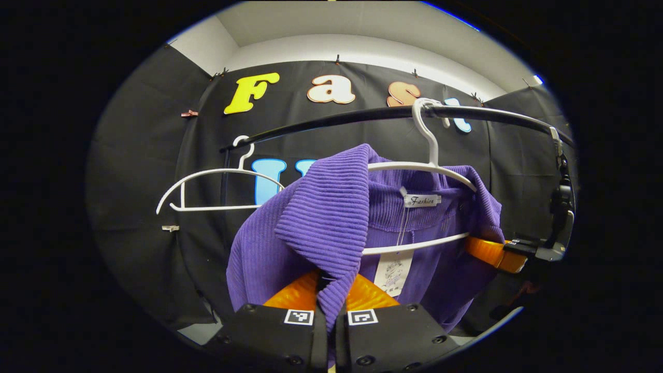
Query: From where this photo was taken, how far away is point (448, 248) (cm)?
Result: 18.3 centimetres
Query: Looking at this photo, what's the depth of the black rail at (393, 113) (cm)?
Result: 16.9 centimetres
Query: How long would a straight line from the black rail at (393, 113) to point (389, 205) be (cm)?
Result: 12.2 centimetres
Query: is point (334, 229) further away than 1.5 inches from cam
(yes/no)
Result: yes
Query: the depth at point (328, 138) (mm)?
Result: 674 millimetres
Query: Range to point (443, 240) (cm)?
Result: 17.0 centimetres
